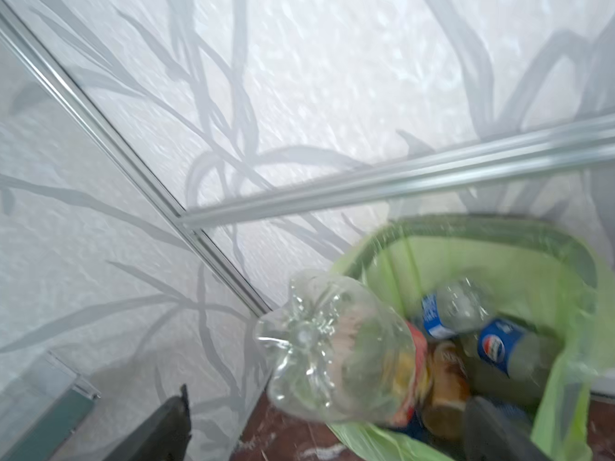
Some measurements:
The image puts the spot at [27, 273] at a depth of 52.5 cm.
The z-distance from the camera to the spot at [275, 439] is 63.9 cm.
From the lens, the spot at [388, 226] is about 43.1 cm away.
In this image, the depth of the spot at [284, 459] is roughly 60.0 cm.
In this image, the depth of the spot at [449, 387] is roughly 35.6 cm.
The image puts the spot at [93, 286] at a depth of 58.5 cm.
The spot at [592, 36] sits 22.5 cm from the camera.
